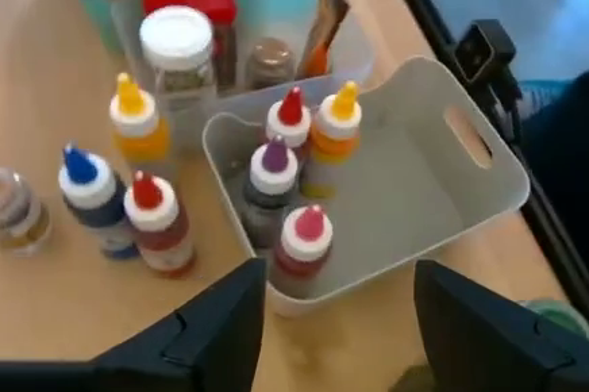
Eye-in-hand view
(1) A vertical line starts at the photo's centre and slides sideways. To reach a side edge without ever crossing the yellow-capped bottle @ <142, 131>, which way should it slide, left or right?
Solution: Right.
(2) Sweeping your gaze from the left side of the picture, which of the yellow-capped bottle @ <142, 131> or the brown packet @ <331, 10> would you notice later?
Solution: The brown packet.
(3) In top-left-origin pixel coordinates, would checking whether the y of the brown packet @ <331, 10> is below the y of the yellow-capped bottle @ <142, 131> numerically return true?
Solution: Yes.
